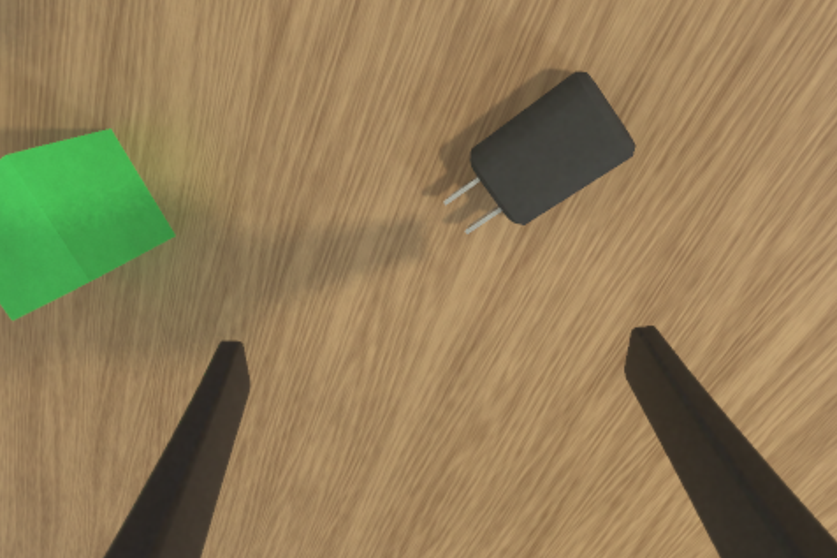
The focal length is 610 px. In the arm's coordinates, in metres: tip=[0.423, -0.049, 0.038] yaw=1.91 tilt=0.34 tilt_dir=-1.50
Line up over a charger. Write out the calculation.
Charger: at (549, 152)
Going straight down, the gripper lands at: (501, 228)
Gap right in the picture ~ 0.017 m
Gap up in the picture ~ 0.032 m
Picture right, in the arm's axes = (cos(yaw), sin(yaw)) = (cos(1.91), sin(1.91)) = (-0.333, 0.943)
Picture up, in the arm's axes = (-sin(yaw), cos(yaw)) = (-0.943, -0.333)
Move = gap right * picture right + gap up * picture up = 0.017 * (-0.333, 0.943) + 0.032 * (-0.943, -0.333) = (-0.036, 0.005) m
Goal = tip + move = (0.423, -0.049) + (-0.036, 0.005) = (0.387, -0.044) m
Length of the move = sqrt((-0.036)**2 + 0.005**2) = 0.036 m
Lined up before the move (within 0.02 m)? 0.036 >= 0.02, so no
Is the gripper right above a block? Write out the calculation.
Block: at (55, 219)
Going straight down, the gripper lands at: (501, 228)
Gap right in the picture ~ -0.155 m
Gap up in the picture ~ 0.008 m
Picture right, in the arm's axes = (cos(yaw), sin(yaw)) = (cos(1.91), sin(1.91)) = (-0.333, 0.943)
Picture up, in the arm's axes = (-sin(yaw), cos(yaw)) = (-0.943, -0.333)
Move = gap right * picture right + gap up * picture up = -0.155 * (-0.333, 0.943) + 0.008 * (-0.943, -0.333) = (0.044, -0.149) m
Goal = tip + move = (0.423, -0.049) + (0.044, -0.149) = (0.467, -0.198) m
Length of the move = sqrt(0.044**2 + (-0.149)**2) = 0.155 m
Lined up (within 0.02 m)? 0.155 >= 0.02, so no
